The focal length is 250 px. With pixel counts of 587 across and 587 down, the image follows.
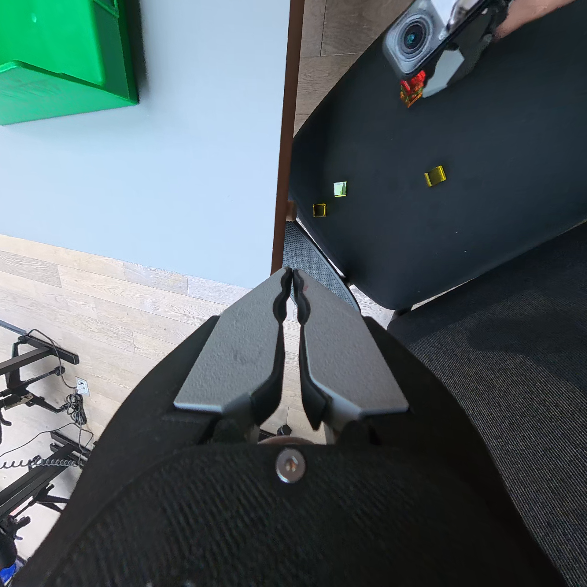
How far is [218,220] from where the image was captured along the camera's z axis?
27.1 cm

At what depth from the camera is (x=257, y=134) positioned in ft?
0.76

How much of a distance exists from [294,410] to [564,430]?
4.048ft

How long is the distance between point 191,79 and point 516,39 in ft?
1.56

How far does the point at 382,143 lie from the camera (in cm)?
46.0

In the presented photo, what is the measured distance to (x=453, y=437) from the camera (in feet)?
0.19

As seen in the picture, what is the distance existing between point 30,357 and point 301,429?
79.26 inches

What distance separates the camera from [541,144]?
1.299 ft

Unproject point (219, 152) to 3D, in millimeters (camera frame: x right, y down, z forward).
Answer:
(-74, -142, 249)

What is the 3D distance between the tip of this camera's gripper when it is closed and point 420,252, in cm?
44.3

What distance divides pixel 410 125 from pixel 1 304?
3054 millimetres

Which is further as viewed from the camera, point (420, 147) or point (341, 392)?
point (420, 147)

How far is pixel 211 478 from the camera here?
4.8cm

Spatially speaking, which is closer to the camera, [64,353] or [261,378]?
[261,378]

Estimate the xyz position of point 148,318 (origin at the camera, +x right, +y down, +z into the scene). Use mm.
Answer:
(-872, 148, 1484)

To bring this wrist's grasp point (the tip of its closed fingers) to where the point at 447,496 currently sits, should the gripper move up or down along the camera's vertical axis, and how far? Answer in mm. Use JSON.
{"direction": "down", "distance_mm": 53}

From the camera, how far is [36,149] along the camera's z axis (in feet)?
1.10

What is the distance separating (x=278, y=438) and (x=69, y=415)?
8.882ft

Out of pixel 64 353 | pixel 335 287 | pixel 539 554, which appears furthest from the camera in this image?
pixel 64 353

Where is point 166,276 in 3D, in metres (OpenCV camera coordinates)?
(-0.690, -0.091, 1.342)

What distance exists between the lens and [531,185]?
419 mm

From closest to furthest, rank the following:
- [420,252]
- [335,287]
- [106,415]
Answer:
[335,287]
[420,252]
[106,415]

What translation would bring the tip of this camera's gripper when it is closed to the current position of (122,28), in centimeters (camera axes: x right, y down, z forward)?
(-15.8, -23.1, 7.6)

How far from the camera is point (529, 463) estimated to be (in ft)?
0.72

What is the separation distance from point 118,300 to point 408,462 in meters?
1.85

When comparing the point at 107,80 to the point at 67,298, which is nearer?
the point at 107,80

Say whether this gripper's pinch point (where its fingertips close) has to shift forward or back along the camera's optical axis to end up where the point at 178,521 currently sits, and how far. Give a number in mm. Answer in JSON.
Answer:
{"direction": "back", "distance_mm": 110}
